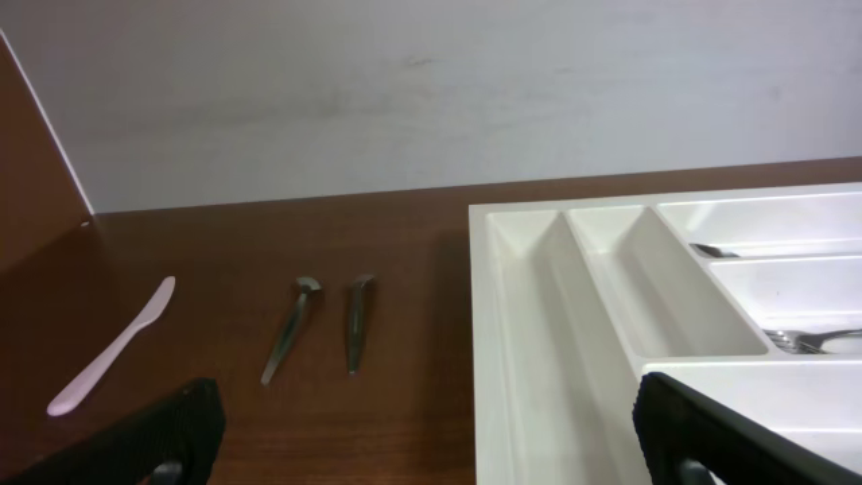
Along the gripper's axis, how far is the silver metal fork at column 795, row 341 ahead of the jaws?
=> 18.0 cm
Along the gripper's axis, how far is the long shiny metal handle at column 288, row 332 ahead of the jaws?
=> 23.1 cm
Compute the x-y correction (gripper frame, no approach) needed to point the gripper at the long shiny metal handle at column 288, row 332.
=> 12.3 cm left / 16.0 cm down
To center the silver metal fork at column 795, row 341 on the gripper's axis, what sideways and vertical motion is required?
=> 26.3 cm right / 12.9 cm down
